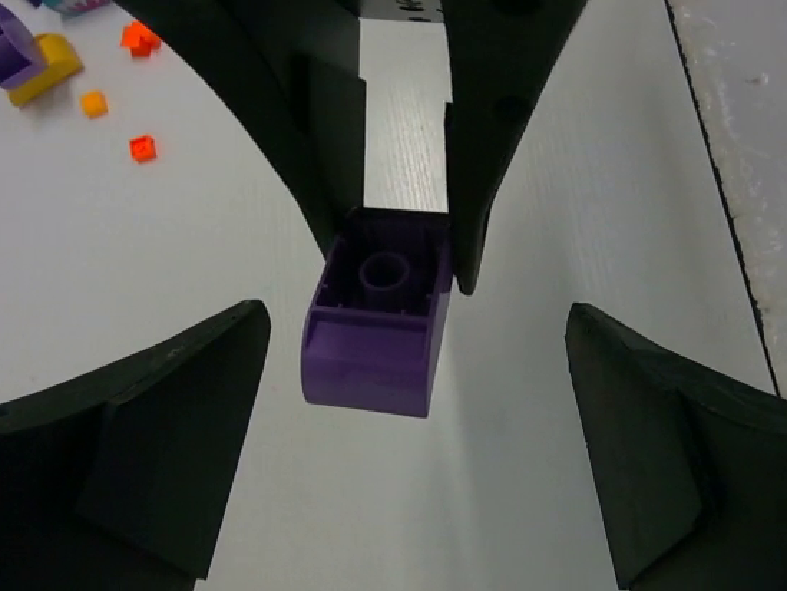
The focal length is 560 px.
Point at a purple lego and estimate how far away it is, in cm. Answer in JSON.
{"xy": [379, 310], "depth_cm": 14.7}
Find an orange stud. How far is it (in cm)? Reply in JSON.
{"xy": [142, 147], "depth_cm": 43.1}
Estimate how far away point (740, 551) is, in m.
0.068
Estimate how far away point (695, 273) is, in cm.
38.1
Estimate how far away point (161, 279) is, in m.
0.414
